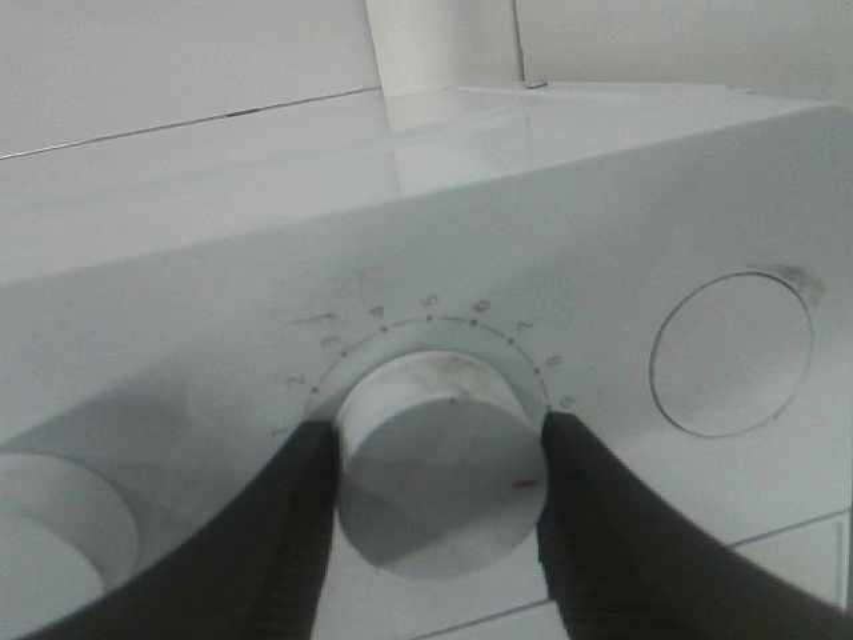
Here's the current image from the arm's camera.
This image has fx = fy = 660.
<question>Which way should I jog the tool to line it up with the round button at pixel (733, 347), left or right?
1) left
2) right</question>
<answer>2) right</answer>
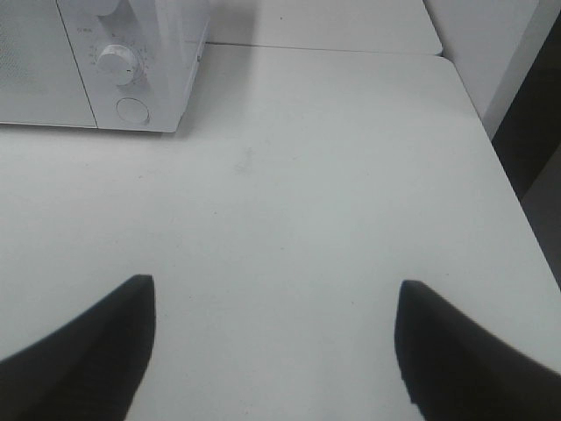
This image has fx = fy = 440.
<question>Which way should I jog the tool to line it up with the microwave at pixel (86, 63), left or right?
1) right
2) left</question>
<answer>2) left</answer>
